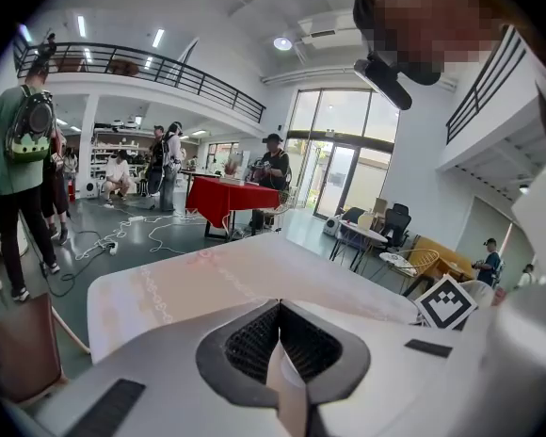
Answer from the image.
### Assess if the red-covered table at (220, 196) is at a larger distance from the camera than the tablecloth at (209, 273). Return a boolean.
True

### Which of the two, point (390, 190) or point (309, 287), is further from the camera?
Point (390, 190) is the farther one.

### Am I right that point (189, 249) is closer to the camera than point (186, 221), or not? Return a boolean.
True

